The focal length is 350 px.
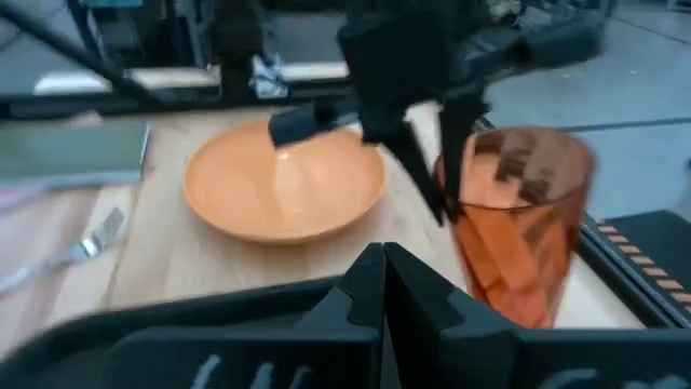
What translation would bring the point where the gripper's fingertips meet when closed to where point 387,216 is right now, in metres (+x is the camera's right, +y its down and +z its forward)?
(0.036, 0.007, 0.303)

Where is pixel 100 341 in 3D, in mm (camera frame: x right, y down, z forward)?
(-200, 119, 279)

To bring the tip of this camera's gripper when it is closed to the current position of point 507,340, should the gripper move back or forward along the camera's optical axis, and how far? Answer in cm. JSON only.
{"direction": "back", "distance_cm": 7.2}

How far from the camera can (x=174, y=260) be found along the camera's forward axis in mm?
350

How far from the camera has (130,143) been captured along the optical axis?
0.476m

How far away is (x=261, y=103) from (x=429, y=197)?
44.8cm

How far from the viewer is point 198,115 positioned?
0.565 meters

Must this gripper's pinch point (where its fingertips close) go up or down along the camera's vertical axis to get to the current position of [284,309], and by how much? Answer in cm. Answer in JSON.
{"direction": "down", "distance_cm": 8.5}

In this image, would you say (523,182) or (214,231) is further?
(214,231)

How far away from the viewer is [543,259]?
0.203m

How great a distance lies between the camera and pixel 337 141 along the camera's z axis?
0.496 meters

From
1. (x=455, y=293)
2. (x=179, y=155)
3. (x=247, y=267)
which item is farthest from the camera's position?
(x=179, y=155)

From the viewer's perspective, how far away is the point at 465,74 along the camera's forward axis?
0.604ft

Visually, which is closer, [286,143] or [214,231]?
[286,143]

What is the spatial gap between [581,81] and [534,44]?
333.5 cm

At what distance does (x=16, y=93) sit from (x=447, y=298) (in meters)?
0.751

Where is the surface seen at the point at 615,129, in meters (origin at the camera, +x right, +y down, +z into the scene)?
(1.765, -0.432, 2.267)

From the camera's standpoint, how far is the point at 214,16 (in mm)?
497

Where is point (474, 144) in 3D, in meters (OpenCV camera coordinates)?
(0.085, -0.034, 0.234)

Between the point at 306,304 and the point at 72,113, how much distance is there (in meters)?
0.494

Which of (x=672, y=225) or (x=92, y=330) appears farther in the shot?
(x=672, y=225)

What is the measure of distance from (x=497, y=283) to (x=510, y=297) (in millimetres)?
13

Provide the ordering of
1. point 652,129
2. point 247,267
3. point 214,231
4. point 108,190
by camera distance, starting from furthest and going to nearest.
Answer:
point 652,129 → point 108,190 → point 214,231 → point 247,267

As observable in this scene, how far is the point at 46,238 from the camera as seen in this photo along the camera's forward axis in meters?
0.363

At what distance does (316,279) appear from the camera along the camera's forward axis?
32.5cm

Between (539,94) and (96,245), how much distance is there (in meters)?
2.935

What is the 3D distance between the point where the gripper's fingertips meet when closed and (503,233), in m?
0.118
